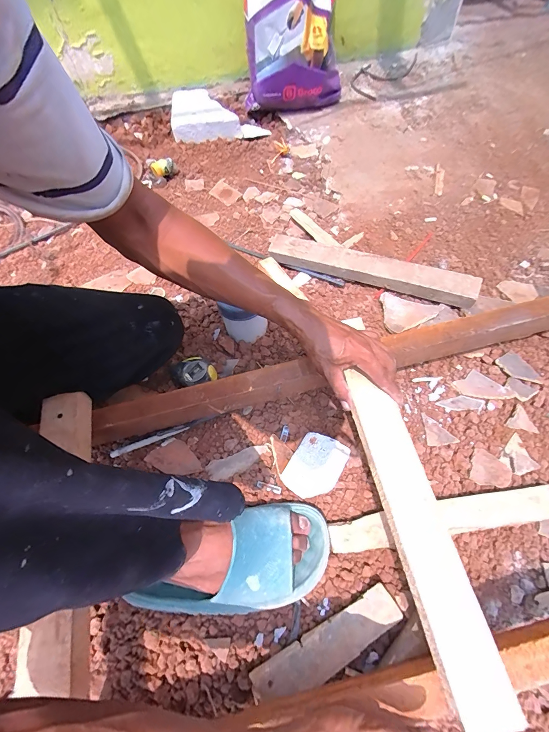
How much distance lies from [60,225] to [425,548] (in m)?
1.142

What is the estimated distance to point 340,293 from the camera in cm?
73.9

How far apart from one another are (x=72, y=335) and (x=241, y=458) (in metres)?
0.319

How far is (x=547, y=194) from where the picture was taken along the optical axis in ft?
2.677

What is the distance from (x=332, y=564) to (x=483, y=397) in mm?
389

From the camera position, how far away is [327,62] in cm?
102.0

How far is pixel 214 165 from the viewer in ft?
3.463

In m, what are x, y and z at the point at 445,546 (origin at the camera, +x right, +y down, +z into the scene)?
(0.189, 0.199, 0.353)

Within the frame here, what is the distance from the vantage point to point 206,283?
1.314 feet

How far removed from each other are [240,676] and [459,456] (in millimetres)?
442

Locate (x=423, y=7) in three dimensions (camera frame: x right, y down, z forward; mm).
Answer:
(505, -1217, 1089)

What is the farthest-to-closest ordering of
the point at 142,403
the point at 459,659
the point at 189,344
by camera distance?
the point at 189,344
the point at 142,403
the point at 459,659

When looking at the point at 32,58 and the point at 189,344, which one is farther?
the point at 189,344

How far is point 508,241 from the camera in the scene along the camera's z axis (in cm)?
75.5

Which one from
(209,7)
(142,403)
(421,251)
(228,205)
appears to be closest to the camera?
(142,403)

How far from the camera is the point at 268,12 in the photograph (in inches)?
36.48

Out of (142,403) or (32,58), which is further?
(142,403)

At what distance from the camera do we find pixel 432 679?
32.1 centimetres

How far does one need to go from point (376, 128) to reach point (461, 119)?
28.2 centimetres

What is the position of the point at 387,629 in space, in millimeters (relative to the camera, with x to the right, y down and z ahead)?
(145, 336, 410)

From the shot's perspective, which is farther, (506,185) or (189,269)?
(506,185)

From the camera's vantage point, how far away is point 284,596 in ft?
1.336

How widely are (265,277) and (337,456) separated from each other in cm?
28.7
